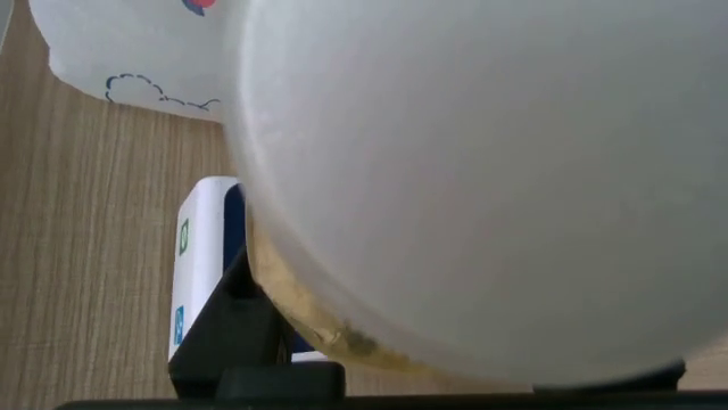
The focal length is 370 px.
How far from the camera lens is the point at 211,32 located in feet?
0.66

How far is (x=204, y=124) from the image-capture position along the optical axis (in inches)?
9.89

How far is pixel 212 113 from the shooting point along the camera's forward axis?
0.23 meters

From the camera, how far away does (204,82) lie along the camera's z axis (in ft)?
0.72

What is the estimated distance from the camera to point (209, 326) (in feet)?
0.26

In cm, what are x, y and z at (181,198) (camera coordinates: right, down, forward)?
(-11.1, -0.3, 22.7)

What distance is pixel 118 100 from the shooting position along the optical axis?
221 millimetres

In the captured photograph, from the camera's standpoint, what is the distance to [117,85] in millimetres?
214

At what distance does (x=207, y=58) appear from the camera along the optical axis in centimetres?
21.2

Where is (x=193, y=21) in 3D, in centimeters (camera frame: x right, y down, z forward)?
(-9.0, -9.8, 19.7)

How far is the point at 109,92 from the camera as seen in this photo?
21.6 cm

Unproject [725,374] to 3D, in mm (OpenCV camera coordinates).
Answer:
(266, 125, 270)
